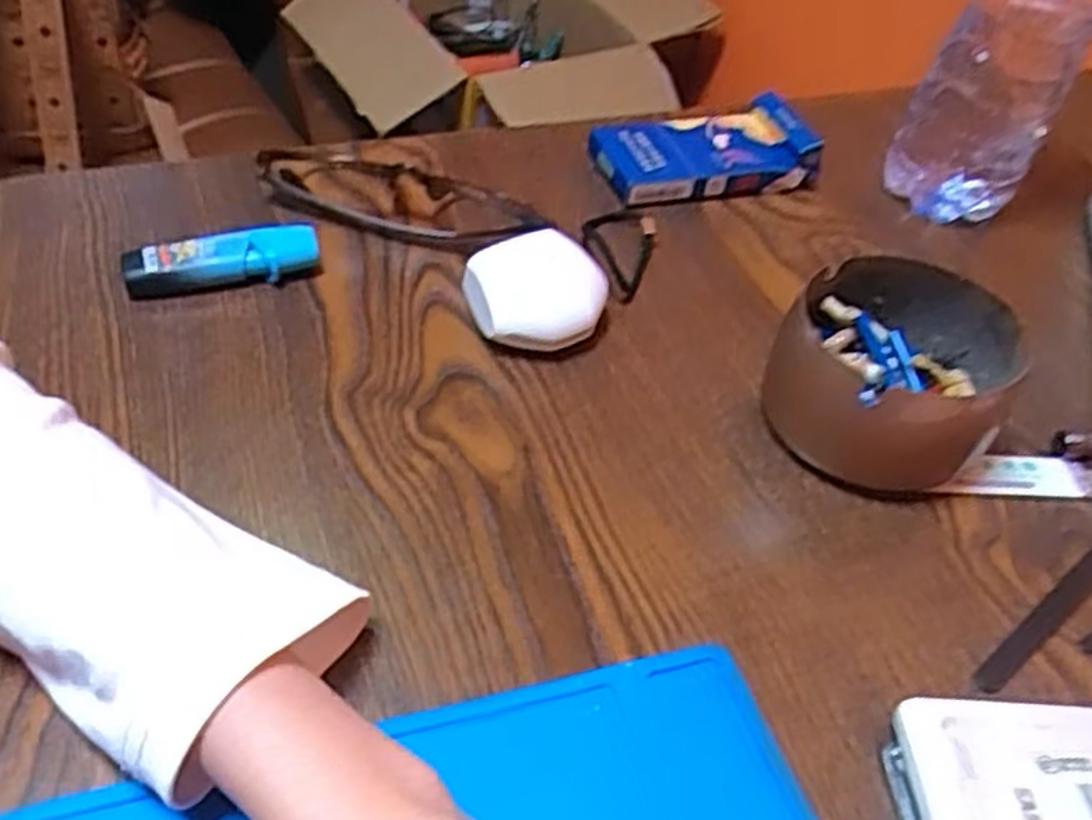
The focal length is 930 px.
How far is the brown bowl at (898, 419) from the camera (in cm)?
36.8
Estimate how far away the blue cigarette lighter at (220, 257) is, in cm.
40.7
